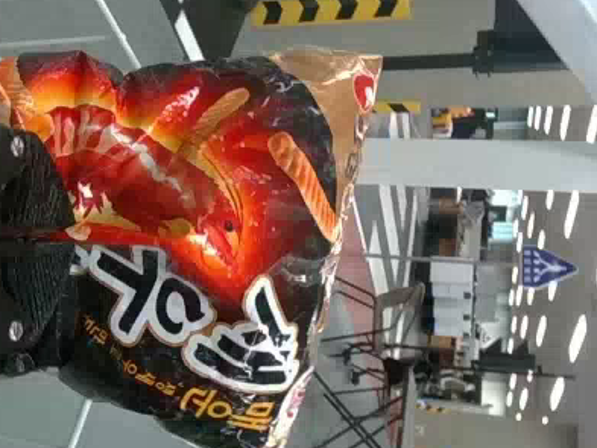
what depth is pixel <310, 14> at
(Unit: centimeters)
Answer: approximately 295.6 centimeters
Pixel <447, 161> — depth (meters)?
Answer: approximately 0.253 meters
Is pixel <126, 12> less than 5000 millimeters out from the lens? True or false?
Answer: true
